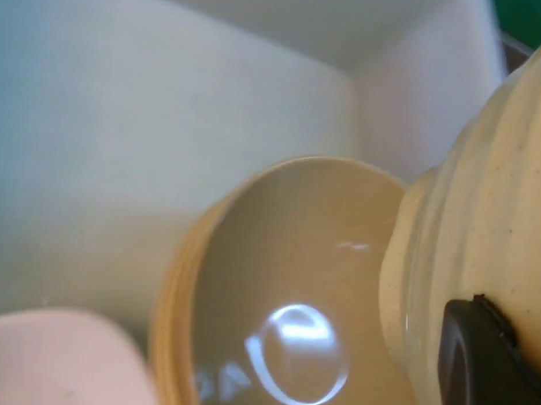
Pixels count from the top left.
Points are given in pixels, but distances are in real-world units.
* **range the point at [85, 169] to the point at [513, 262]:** 310 mm.
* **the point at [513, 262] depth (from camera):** 101 mm.
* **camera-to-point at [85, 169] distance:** 358 mm.
